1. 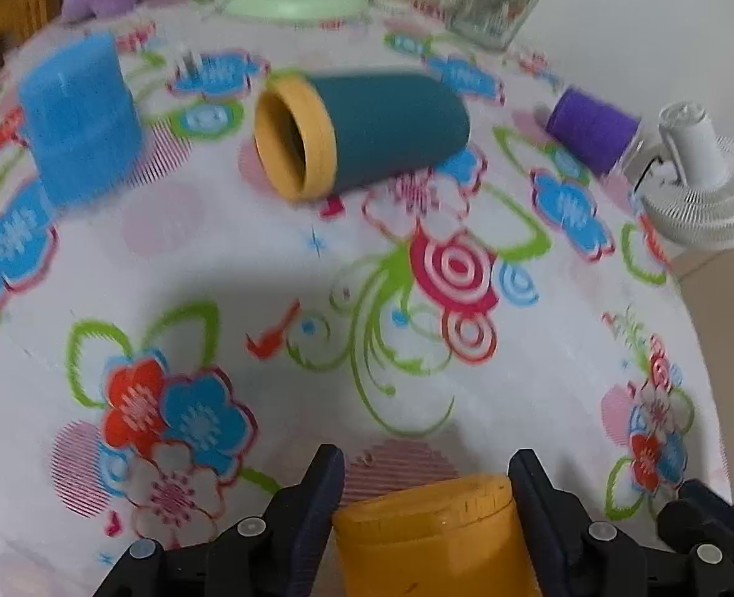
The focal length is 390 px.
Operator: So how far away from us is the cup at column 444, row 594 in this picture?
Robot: 6.8 centimeters from the camera.
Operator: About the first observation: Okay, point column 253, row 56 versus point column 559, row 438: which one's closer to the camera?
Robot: Closer: point column 559, row 438
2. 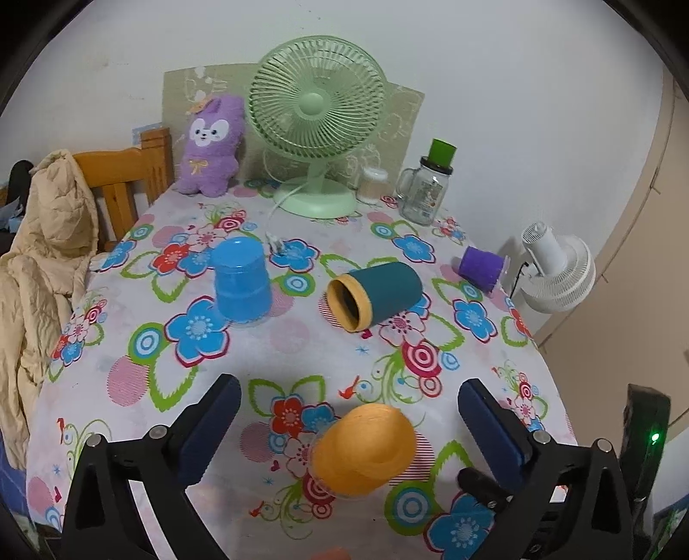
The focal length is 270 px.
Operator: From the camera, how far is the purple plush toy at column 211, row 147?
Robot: 40.8 centimeters, roughly.
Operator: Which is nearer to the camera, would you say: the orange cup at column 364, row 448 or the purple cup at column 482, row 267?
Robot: That would be the orange cup.
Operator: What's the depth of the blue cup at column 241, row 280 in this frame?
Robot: 24.3 centimeters, roughly.
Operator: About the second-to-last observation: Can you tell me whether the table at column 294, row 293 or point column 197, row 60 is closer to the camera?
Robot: The table at column 294, row 293 is closer.
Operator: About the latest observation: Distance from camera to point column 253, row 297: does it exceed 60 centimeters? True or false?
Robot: False
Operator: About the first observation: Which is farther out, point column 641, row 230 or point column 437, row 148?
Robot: Point column 641, row 230 is further away.
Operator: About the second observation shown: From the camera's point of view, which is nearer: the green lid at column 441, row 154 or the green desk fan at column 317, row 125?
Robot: Pretty sure it's the green desk fan.
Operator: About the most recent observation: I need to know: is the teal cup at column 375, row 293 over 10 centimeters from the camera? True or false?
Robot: True
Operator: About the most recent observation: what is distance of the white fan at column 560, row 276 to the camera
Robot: Maybe 60.0 centimeters.
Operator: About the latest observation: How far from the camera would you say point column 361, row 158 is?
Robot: Estimated at 56.5 centimeters.
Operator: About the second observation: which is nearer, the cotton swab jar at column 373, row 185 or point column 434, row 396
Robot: Point column 434, row 396 is nearer the lens.
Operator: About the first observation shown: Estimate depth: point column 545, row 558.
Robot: Looks like 6.2 centimeters.
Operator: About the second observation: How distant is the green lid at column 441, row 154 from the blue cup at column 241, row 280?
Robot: roughly 44.8 centimeters
